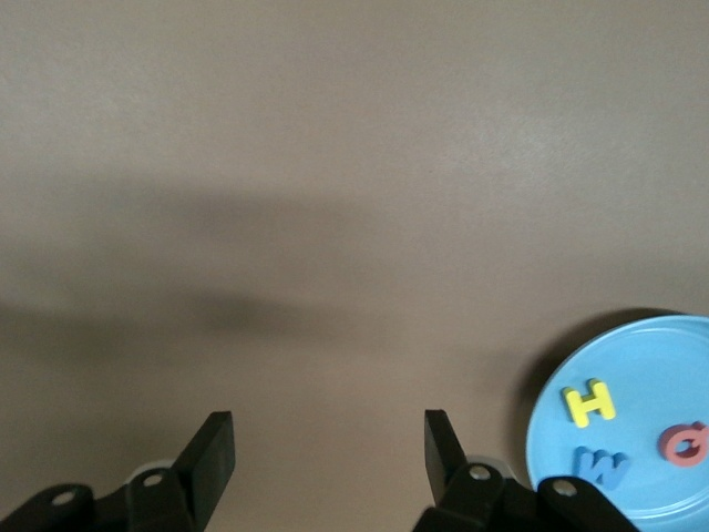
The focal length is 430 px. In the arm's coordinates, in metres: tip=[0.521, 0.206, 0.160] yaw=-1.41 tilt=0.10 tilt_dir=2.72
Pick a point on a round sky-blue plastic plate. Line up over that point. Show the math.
Round sky-blue plastic plate: pixel (650, 362)
Spot straight below the gripper: (352, 305)
Offset right in the image ≈ 0.226 m
Offset up in the image ≈ -0.045 m
Image right, in the arm's axes = (cos(yaw), sin(yaw)) = (cos(-1.41), sin(-1.41)) = (0.160, -0.987)
Image up, in the arm's axes = (-sin(yaw), cos(yaw)) = (0.987, 0.160)
Move = offset right * image right + offset up * image up = 0.226 * (0.160, -0.987) + (-0.045) * (0.987, 0.160) = (-0.008, -0.230) m
New position = tip + move = (0.521, 0.206) + (-0.008, -0.230) = (0.513, -0.024) m
Distance to move = sqrt((-0.008)^2 + (-0.230)^2) = 0.230 m
Already lined up (within 0.02 m)? 0.230 >= 0.02, so no
